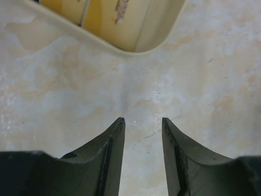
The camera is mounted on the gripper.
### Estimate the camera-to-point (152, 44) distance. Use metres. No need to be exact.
approx. 0.19 m

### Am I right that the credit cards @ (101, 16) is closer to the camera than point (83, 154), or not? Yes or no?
no

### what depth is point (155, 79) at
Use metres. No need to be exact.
approx. 0.20 m

